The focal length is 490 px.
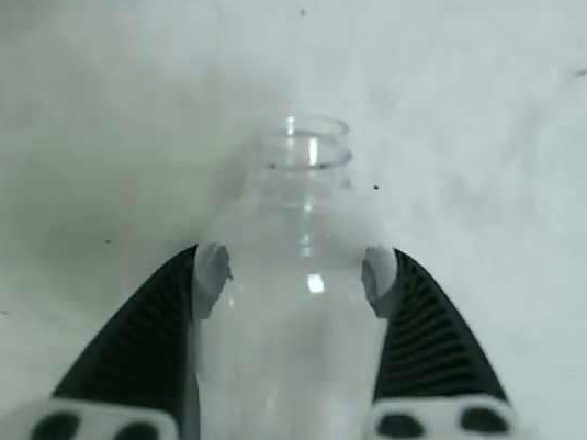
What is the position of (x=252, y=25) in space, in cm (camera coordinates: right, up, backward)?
(-0.9, 4.5, -11.4)

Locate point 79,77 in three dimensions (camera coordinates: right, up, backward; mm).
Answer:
(-51, 34, -118)

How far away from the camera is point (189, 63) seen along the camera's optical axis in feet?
0.384

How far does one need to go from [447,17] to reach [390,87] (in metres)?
0.020

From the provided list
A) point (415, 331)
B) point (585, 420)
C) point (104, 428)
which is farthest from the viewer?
point (585, 420)

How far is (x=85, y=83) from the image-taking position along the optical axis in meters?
0.119

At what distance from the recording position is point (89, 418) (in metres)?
0.076

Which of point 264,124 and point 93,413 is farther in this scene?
point 264,124

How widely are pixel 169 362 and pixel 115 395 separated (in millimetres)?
11

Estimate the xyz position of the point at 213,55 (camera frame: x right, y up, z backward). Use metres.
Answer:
(-0.019, 0.039, -0.116)

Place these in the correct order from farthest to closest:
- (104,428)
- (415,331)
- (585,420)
(585,420) → (415,331) → (104,428)

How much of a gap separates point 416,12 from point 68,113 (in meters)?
0.086

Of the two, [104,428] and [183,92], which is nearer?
[104,428]

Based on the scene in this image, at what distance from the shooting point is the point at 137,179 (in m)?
0.128

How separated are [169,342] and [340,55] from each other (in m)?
0.074

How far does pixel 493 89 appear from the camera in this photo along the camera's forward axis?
117mm

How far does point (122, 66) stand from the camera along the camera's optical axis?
0.385 ft

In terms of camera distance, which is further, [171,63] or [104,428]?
[171,63]

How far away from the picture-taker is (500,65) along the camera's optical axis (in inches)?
4.52

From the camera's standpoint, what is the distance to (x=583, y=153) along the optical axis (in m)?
0.122

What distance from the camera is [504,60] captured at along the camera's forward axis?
114 mm
